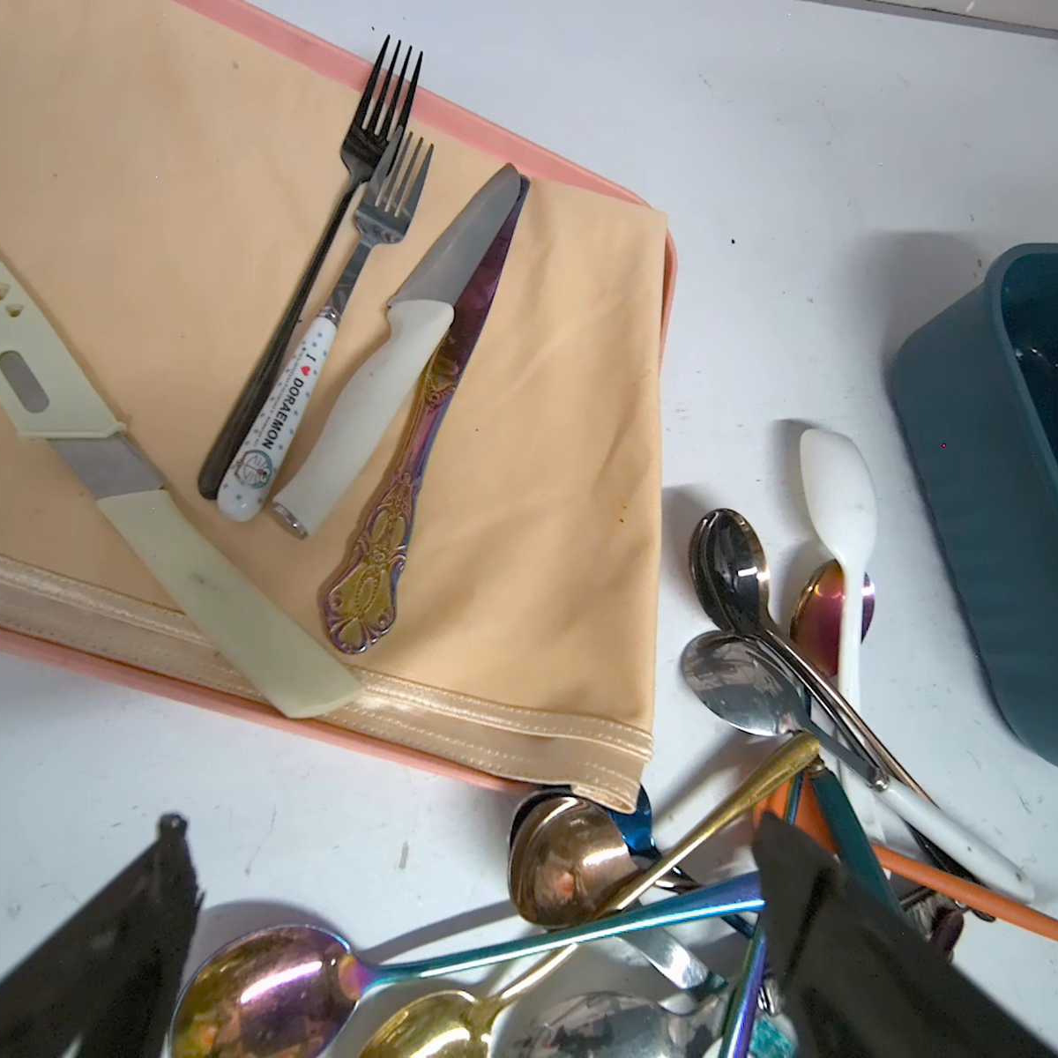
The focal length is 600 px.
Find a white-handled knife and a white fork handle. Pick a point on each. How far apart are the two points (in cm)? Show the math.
White-handled knife: at (36, 380), depth ≈ 20.7 cm
White fork handle: at (260, 457), depth ≈ 21.4 cm
Offset in the image plane ≈ 7.9 cm
Depth offset = 21.4 - 20.7 = 0.7 cm
Straight-line distance = sqrt(offset in the image plane^2 + depth offset^2) = sqrt(7.9^2 + 0.7^2) = 7.9 cm
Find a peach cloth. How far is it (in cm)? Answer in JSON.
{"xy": [119, 137], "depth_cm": 24.3}
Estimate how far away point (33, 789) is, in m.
0.186
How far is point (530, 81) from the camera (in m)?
0.318
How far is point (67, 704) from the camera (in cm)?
19.4
